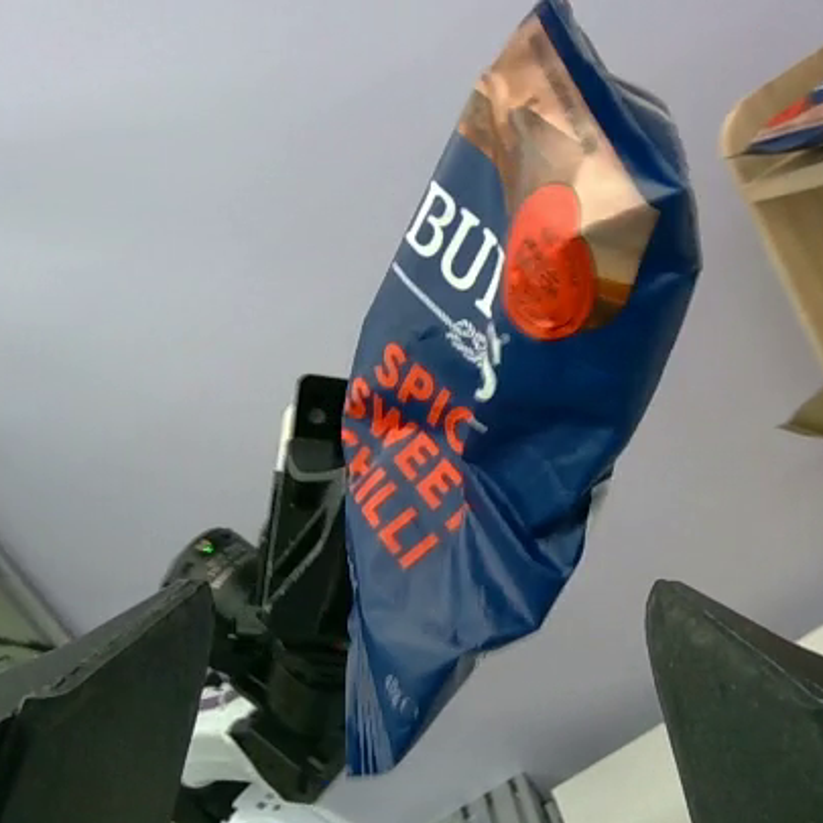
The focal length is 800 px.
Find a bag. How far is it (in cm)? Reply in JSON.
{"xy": [511, 387], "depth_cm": 16.8}
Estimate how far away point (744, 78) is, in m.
0.70
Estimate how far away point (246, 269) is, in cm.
71.7
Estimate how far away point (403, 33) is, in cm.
68.0
